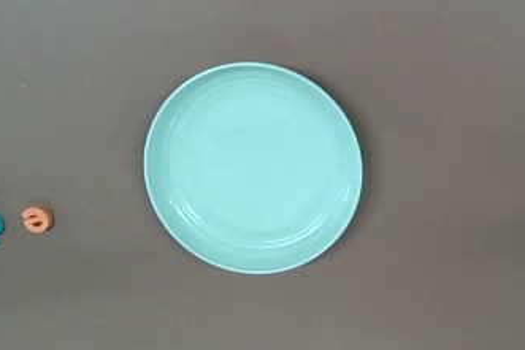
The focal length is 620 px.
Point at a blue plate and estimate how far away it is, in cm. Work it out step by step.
Location: (254, 154)
Edges: (145, 168), (362, 168)
Span in the image = 362 - 145 = 217 px
Real span ~ 19.9 cm
Depth = focal length * real span / span in the image = 620 * 19.9 / 217 = 56.9 cm
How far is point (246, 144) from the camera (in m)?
0.572
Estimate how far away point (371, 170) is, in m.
0.576
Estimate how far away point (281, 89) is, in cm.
55.5
